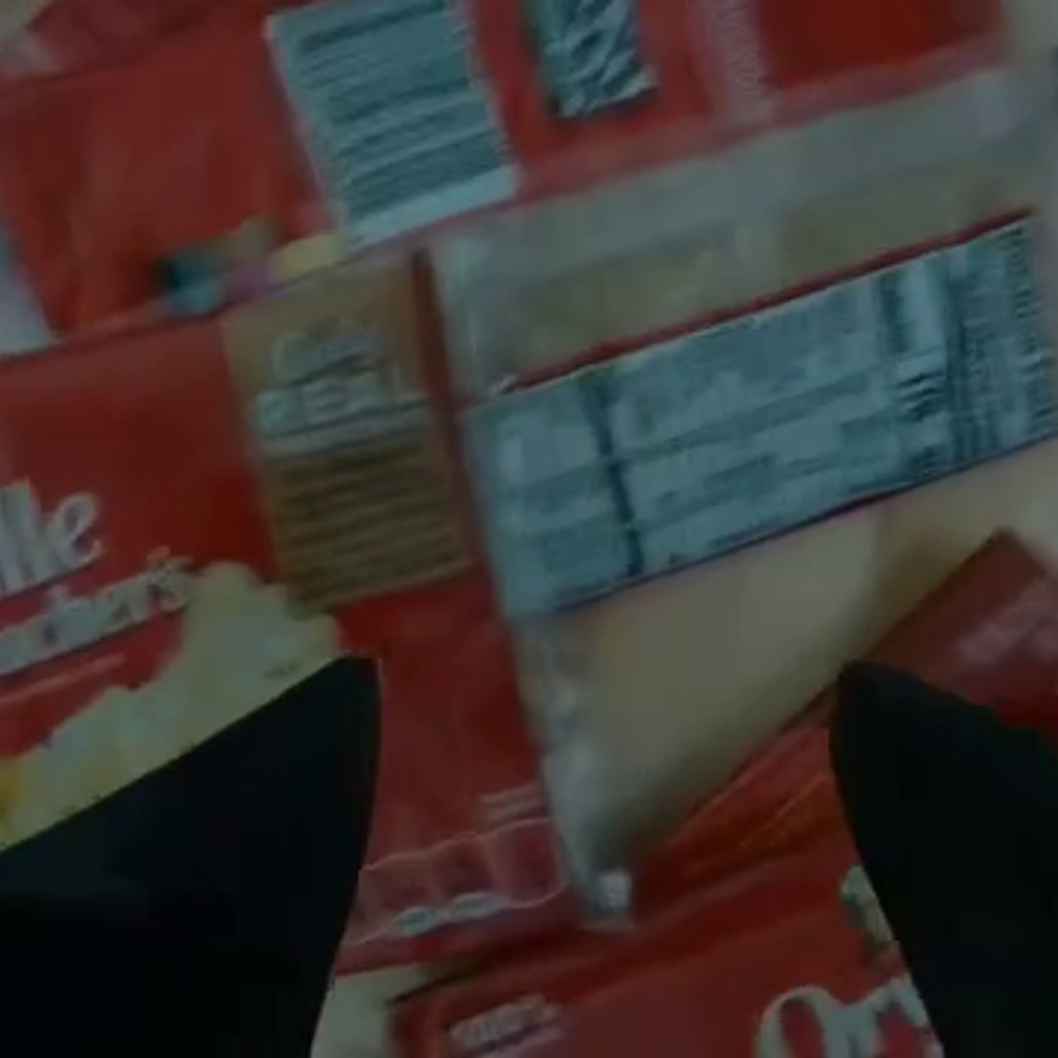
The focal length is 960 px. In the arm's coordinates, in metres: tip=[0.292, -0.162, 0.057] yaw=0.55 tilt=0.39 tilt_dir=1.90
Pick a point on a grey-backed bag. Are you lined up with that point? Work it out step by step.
Grey-backed bag: at (759, 415)
Where the gripper would land: (569, 665)
Gap right in the image ≈ 0.032 m
Gap up in the image ≈ 0.040 m
Image right, in the arm's axes = (cos(yaw), sin(yaw)) = (cos(0.55), sin(0.55)) = (0.853, 0.523)
Image up, in the arm's axes = (-sin(yaw), cos(yaw)) = (-0.523, 0.853)
Move = gap right * image right + gap up * image up = 0.032 * (0.853, 0.523) + 0.040 * (-0.523, 0.853) = (0.006, 0.051) m
New position = tip + move = (0.292, -0.162) + (0.006, 0.051) = (0.298, -0.111) m
Distance to move = sqrt(0.006^2 + 0.051^2) = 0.051 m
Lined up (within 0.02 m)? 0.051 >= 0.02, so no
